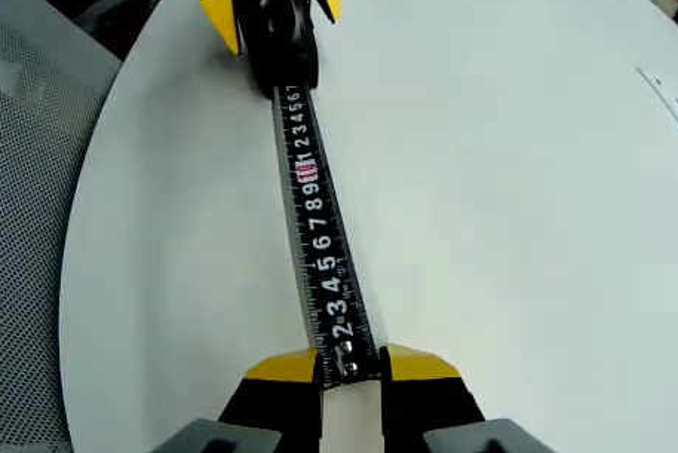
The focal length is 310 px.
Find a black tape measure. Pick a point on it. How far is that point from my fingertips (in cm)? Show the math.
Where the fingertips would meet: at (351, 345), depth ≈ 12.5 cm
Black tape measure: at (328, 288), depth ≈ 12.5 cm
Forward = object depth - fingertip depth = 12.5 - 12.5 = 0.0 cm
Right of the fingertips ≈ -1.0 cm
Down from the fingertips ≈ -2.6 cm
Straight-line distance = sqrt(forward^2 + right^2 + down^2) = sqrt(0.0^2 + (-1.0)^2 + (-2.6)^2) = 2.8 cm
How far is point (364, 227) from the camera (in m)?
0.16
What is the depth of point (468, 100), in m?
0.20
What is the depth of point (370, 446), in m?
0.10
